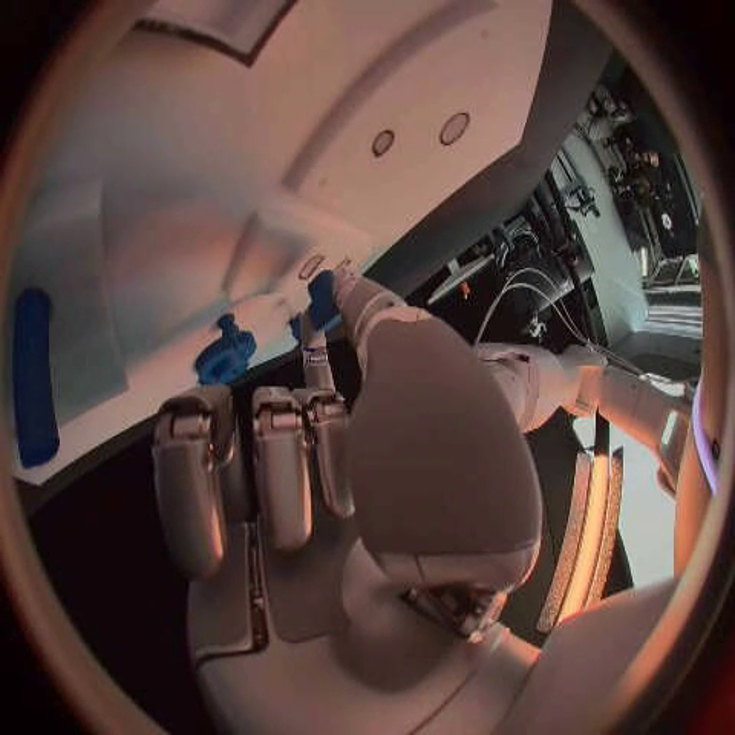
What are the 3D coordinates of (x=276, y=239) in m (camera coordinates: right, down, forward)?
(-0.046, -0.056, 0.099)

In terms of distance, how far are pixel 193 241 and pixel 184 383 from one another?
5.96 inches

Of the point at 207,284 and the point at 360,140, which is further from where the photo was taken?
the point at 207,284

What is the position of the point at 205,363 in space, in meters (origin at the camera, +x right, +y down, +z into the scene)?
(-0.130, -0.002, 0.145)

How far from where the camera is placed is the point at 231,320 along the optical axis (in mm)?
133

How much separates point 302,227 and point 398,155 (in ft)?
0.206

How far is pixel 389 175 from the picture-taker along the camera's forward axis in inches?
4.01

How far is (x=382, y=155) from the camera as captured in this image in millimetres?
84

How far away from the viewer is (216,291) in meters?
0.101

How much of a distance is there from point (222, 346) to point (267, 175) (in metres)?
0.124

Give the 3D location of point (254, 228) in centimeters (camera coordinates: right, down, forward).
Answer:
(-5.1, -5.4, 8.4)

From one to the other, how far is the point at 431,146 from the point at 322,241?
0.278 ft

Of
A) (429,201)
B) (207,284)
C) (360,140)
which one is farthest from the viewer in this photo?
(429,201)

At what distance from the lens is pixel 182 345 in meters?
0.114

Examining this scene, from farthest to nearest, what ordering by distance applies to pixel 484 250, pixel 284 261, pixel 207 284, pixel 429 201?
1. pixel 484 250
2. pixel 429 201
3. pixel 284 261
4. pixel 207 284

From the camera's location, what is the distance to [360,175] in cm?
9.1

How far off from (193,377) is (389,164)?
22.0 centimetres

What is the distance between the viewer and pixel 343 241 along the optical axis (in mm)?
144

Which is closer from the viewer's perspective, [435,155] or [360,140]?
[360,140]

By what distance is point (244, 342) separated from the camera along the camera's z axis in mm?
165

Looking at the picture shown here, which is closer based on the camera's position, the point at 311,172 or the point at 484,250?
the point at 311,172

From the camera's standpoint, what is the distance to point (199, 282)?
0.085 metres

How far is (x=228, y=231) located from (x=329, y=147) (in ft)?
0.175
